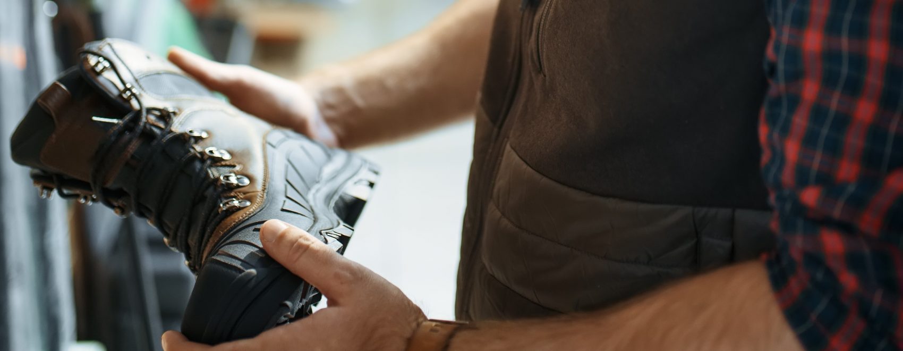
### Depth of the hiking boot from the viewer? I need it in mm.
752 mm

